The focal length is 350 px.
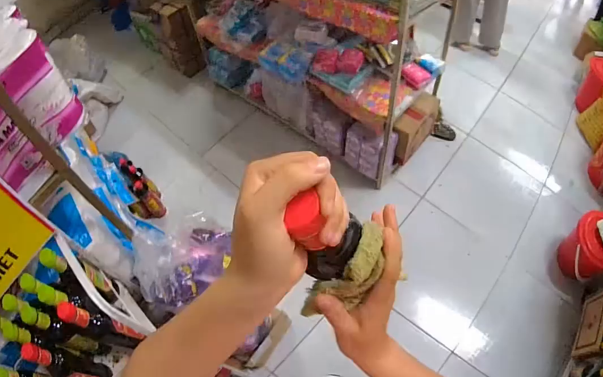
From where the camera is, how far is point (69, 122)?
50.7 centimetres

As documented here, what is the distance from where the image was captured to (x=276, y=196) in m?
0.184

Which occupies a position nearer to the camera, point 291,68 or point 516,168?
point 291,68

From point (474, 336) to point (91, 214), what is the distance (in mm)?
1333

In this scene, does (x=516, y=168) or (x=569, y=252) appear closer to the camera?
(x=569, y=252)

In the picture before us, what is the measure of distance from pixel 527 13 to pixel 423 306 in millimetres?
2496

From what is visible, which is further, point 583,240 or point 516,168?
point 516,168

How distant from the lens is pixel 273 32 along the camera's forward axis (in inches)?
49.55

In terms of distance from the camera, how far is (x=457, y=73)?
5.915ft

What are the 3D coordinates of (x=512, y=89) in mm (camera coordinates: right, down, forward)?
(1232, -592, 1724)

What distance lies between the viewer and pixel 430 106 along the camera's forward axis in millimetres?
1352

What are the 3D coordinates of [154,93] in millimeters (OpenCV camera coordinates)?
(-891, -574, 1920)

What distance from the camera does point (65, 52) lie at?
177.7 centimetres

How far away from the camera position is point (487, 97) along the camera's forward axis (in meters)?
1.701

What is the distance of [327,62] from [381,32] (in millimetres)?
340

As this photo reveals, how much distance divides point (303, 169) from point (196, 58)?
6.123 feet

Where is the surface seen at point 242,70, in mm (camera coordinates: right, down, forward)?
(-317, -626, 1775)

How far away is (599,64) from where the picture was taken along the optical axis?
140.7cm

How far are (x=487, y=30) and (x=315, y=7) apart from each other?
144.5 cm

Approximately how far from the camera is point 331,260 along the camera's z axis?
0.869 ft

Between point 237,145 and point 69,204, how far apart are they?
115.2 cm
